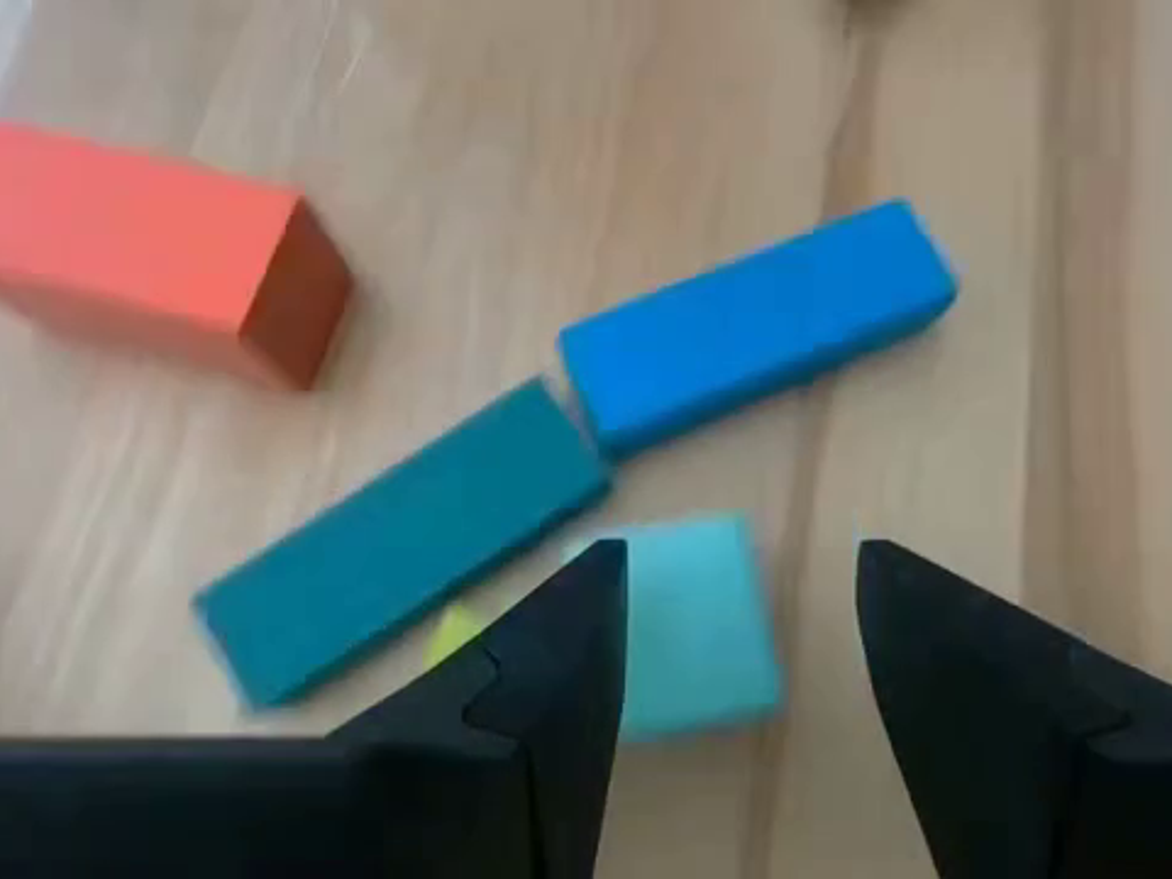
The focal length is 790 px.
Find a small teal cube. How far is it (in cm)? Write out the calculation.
Pixel: (689, 626)
Edge pixels: (677, 518), (704, 732)
Size in the image = √((704 − 677)² + (732 − 518)²) = 216 px
Real size ≈ 3.2 cm
Distance from the camera = focal length × real size / size in the image = 790 × 3.2 / 216 = 11.7 cm
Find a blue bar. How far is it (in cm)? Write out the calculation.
Pixel: (758, 323)
Edge pixels: (580, 398), (939, 251)
Size in the image = √((939 − 580)² + (398 − 251)²) = 388 px
Real size ≈ 7.6 cm
Distance from the camera = focal length × real size / size in the image = 790 × 7.6 / 388 = 15.5 cm
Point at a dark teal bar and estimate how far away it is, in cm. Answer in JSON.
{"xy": [396, 538], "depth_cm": 13.8}
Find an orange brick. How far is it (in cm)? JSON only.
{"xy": [133, 220], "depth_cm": 13.7}
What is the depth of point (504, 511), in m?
0.140
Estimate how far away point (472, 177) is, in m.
0.175
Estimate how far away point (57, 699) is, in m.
0.143
